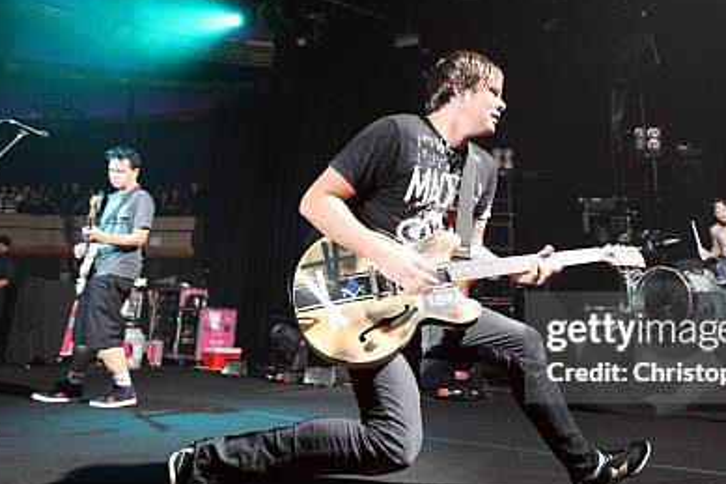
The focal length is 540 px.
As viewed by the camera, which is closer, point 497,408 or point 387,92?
point 497,408

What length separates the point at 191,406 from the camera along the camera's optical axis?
5226 mm

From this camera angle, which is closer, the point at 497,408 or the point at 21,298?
the point at 497,408

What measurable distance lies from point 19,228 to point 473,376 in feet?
43.2

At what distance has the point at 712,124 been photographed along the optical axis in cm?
918

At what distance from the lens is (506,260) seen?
2184 millimetres

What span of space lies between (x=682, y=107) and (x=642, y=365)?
20.0 feet

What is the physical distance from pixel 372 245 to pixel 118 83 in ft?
52.7

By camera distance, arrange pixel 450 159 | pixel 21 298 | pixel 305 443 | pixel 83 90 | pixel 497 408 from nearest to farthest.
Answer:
pixel 305 443
pixel 450 159
pixel 497 408
pixel 21 298
pixel 83 90

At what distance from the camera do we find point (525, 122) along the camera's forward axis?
403 inches

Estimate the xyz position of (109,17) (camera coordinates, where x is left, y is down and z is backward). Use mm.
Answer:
(4652, -4175, -10486)

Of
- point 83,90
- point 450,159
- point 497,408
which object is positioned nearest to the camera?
point 450,159

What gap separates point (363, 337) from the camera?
6.16 ft

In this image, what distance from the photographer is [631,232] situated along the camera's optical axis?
26.7 ft

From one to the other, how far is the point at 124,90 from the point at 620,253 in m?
16.5

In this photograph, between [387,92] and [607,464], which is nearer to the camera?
[607,464]

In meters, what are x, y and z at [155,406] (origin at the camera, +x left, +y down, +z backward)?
(1.79, 1.44, -5.08)

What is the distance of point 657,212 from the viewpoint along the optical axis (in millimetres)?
8641

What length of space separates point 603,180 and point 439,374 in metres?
5.62

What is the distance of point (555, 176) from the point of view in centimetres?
1007

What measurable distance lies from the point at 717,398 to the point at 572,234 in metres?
4.95

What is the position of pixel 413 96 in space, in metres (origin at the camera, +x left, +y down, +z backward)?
(-1.00, -2.81, -10.30)

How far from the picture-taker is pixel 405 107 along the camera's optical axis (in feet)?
33.9
